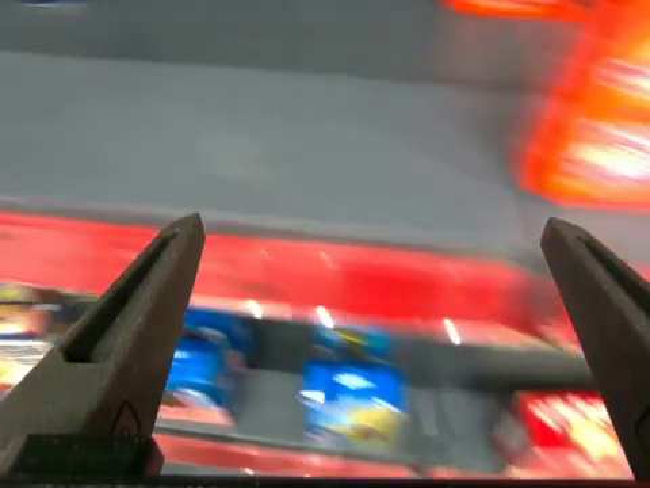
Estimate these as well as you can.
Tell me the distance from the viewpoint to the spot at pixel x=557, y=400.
approx. 45.2 cm
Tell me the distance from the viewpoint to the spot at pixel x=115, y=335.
approx. 8.5 cm
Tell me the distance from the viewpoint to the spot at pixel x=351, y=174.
approx. 24.6 cm
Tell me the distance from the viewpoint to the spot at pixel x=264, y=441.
approx. 54.0 cm
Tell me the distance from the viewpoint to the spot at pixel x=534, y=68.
approx. 30.9 cm
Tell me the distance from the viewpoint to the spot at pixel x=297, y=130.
approx. 27.1 cm
